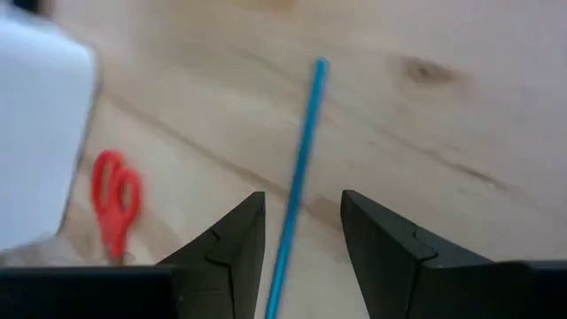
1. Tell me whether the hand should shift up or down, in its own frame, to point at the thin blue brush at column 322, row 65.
Up
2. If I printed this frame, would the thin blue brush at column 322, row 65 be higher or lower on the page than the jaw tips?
Higher
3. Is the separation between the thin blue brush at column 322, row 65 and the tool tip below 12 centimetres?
Yes
